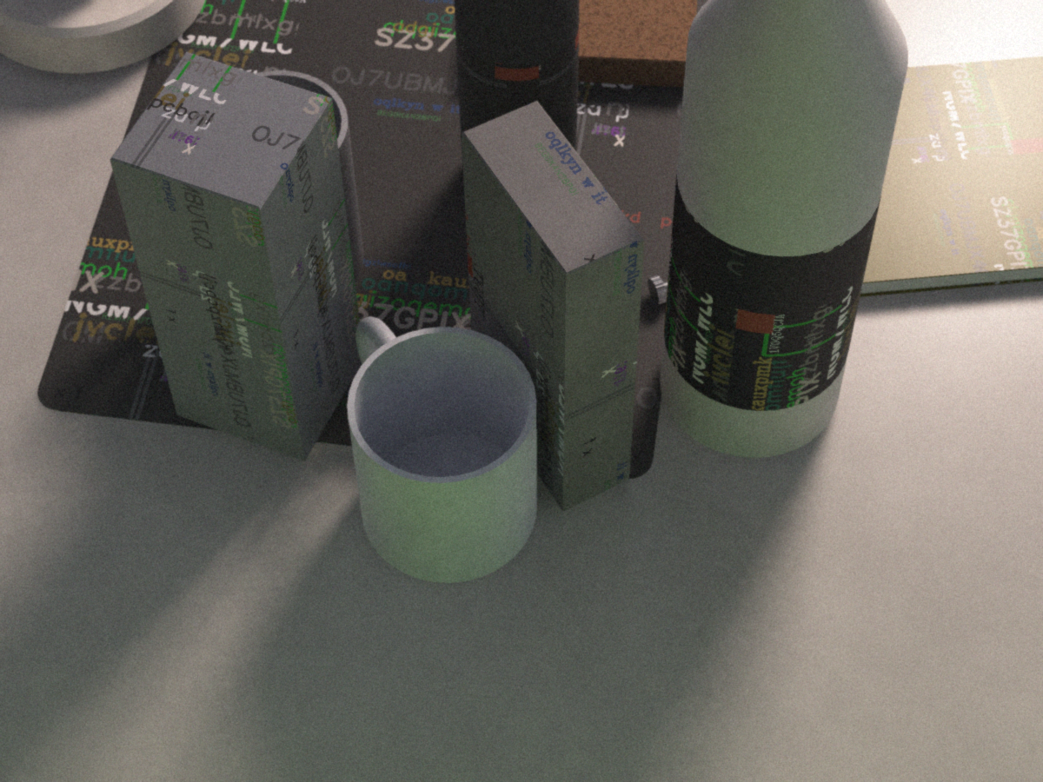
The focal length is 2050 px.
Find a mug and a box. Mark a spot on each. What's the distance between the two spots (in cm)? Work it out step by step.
Mug: pixel (443, 431), depth ≈ 98.7 cm
Box: pixel (556, 294), depth ≈ 83.8 cm
Difference across the image ≈ 7.9 cm
Depth difference = 98.7 - 83.8 = 14.9 cm
Distance = √(difference across the image² + depth difference²) = √(7.9² + 14.9²) = 16.9 cm
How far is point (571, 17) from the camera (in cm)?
97.0
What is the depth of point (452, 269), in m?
1.051
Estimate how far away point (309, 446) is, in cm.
98.4
